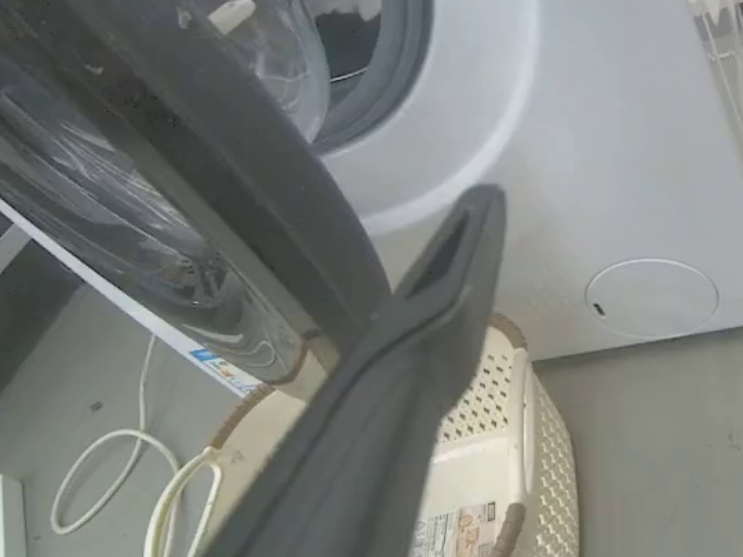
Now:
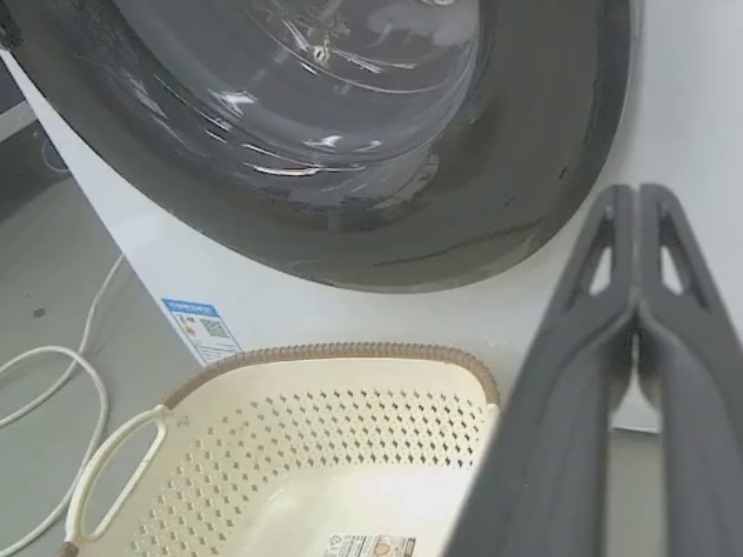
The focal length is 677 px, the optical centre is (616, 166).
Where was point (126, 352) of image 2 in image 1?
[182, 415]
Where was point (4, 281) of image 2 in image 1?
[57, 388]
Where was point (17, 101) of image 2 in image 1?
[7, 225]
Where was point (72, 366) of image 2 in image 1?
[138, 444]
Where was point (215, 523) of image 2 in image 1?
hidden
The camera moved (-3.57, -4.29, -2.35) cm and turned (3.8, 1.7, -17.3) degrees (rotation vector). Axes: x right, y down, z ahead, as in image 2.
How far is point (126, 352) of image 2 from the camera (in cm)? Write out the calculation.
In image 1: (182, 415)
Lens distortion: too large to triangulate
Depth by eye ≈ 83.6 cm
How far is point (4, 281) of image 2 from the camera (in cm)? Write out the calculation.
In image 1: (57, 388)
Lens distortion: too large to triangulate
Depth by eye ≈ 99.6 cm
